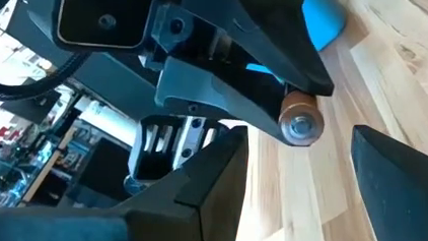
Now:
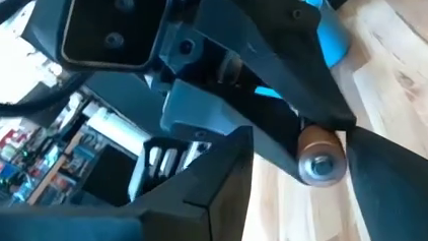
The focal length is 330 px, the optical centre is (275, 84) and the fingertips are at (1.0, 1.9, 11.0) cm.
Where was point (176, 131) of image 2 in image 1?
[170, 105]
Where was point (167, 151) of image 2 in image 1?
[163, 128]
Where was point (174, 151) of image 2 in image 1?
[170, 127]
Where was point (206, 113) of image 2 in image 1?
[197, 87]
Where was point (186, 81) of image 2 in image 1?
[177, 59]
